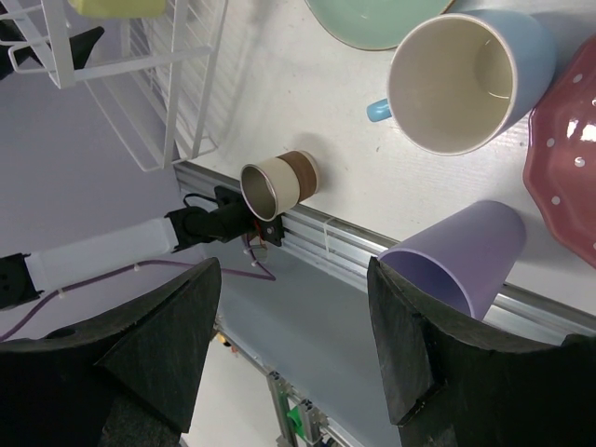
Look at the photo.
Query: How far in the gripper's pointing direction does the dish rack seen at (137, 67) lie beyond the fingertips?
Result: Estimated 30.2 cm.
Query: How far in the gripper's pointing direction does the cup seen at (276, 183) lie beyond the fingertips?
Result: Estimated 23.9 cm.
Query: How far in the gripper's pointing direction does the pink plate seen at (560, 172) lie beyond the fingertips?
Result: Estimated 12.3 cm.
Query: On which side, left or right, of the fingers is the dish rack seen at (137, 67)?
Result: I'd say left.
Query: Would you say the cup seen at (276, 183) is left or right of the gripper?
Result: It's left for the cup seen at (276, 183).
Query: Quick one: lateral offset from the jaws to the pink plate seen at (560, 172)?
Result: It's 19.7 cm right.
